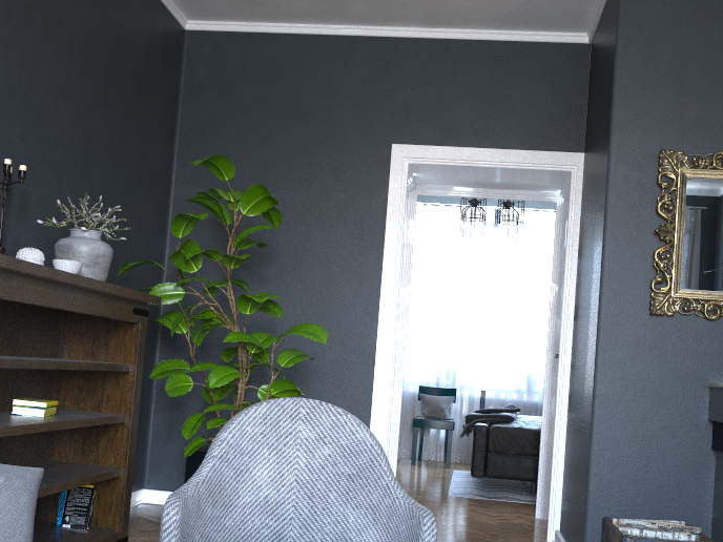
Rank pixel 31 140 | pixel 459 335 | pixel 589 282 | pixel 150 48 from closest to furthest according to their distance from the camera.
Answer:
pixel 31 140 → pixel 589 282 → pixel 150 48 → pixel 459 335

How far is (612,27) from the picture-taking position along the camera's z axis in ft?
15.3

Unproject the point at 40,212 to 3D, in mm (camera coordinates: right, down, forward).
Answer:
(-1420, -256, 4139)

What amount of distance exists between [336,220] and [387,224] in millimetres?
315

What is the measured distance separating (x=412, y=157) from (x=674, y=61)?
1705 millimetres

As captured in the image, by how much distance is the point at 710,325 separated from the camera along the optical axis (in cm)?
425

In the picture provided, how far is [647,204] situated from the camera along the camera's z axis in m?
4.35

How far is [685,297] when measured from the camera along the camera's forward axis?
4.25m

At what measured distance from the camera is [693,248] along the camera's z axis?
4284 mm

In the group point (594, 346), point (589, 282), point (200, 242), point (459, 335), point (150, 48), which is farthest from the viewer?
point (459, 335)

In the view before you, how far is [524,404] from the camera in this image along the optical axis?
9.86 meters

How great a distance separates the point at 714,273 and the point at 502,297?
5730mm

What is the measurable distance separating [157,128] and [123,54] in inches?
25.2

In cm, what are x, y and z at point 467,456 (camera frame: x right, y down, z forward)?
(113, 198, 984)

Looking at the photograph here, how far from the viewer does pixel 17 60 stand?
3.88 m

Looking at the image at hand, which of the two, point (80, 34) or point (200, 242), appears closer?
point (80, 34)

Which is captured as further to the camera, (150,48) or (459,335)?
(459,335)

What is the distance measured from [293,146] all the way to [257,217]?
491mm

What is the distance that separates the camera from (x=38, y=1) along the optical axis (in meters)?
4.03

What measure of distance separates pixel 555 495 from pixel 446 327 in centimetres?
478

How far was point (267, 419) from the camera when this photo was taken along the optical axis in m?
2.44

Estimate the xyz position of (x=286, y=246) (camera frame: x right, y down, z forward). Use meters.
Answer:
(-0.46, -0.15, 5.70)
